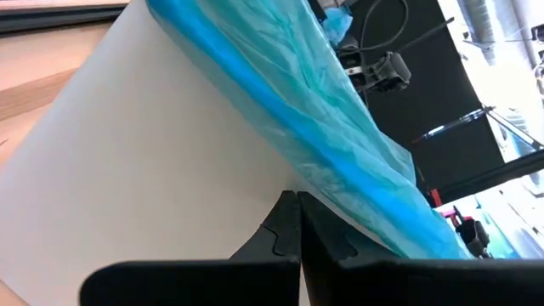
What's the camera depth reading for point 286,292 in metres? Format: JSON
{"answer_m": 0.04}
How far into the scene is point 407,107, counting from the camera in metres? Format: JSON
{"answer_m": 2.47}
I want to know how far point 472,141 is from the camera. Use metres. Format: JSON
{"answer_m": 2.49}
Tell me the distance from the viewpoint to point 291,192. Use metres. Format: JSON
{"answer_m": 0.10}
